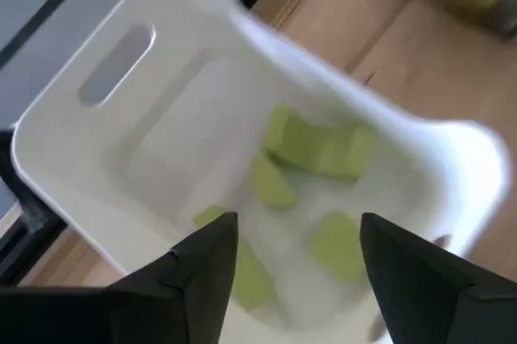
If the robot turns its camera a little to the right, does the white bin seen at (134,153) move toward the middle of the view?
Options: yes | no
no
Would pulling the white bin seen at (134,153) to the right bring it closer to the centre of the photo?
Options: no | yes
yes
